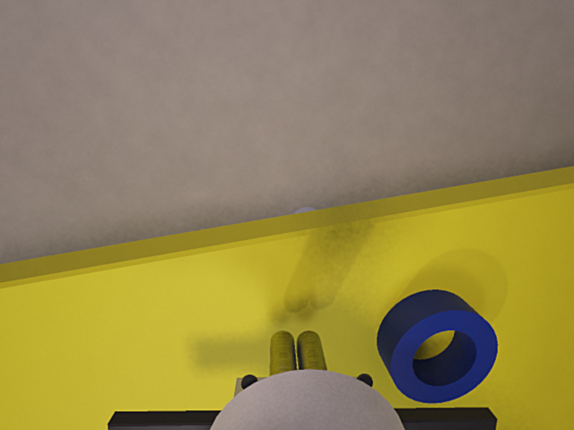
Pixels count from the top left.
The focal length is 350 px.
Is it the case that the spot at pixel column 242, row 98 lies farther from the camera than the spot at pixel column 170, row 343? Yes.
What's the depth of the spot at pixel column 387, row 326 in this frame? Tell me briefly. It's 175 millimetres away.
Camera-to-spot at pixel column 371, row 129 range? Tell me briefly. 872 millimetres.
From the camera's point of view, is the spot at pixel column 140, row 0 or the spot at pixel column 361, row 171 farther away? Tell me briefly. The spot at pixel column 361, row 171 lies farther out.
